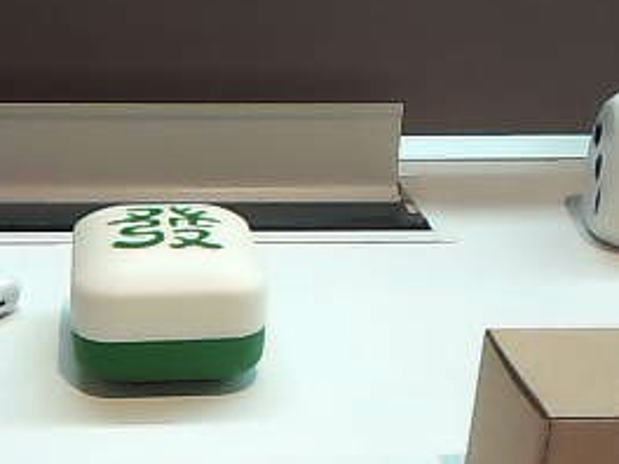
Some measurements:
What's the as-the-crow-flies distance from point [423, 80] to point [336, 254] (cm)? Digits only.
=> 19.8
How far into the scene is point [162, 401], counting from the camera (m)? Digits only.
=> 0.463
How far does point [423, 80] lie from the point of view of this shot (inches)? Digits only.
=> 30.5
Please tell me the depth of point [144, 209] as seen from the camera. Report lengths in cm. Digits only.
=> 51.0
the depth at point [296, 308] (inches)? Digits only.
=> 22.0
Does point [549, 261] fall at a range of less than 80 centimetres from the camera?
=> yes
